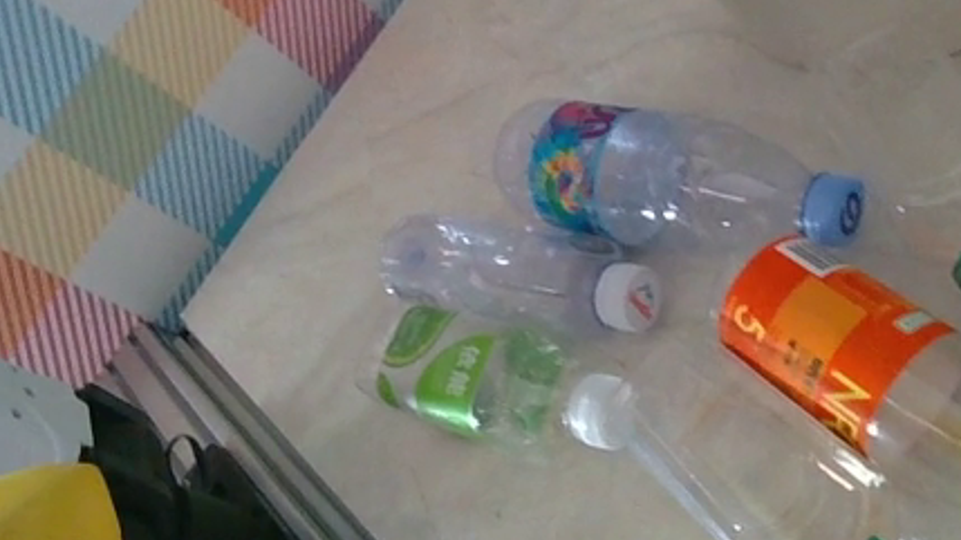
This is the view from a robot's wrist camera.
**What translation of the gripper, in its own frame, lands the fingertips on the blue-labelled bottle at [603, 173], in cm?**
right 3.0 cm / down 11.9 cm / forward 32.0 cm

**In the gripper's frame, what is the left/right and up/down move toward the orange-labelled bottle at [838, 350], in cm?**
right 10.8 cm / down 12.6 cm

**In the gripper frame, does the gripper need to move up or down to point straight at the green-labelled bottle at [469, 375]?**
down

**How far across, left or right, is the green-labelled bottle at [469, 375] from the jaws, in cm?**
left 3.5 cm

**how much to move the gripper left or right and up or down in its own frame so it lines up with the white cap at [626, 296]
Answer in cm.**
right 4.0 cm / down 16.4 cm

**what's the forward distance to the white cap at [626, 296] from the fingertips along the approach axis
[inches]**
11.0 in

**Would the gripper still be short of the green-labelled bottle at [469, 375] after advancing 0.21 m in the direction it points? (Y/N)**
Y

